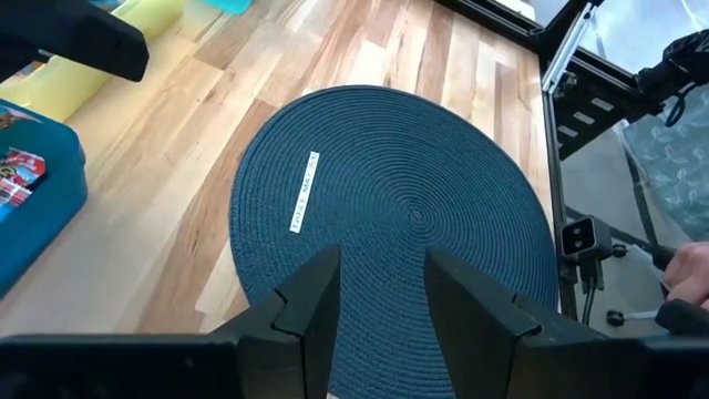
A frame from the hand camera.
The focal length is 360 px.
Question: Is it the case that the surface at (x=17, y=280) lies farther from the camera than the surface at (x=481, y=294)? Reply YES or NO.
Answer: YES

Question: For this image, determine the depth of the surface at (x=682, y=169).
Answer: It's 202.4 cm away.

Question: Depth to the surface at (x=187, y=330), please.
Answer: The camera is 27.0 cm from the surface at (x=187, y=330).

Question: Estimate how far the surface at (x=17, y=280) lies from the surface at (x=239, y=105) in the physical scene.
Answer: Around 23.9 cm, point to point.

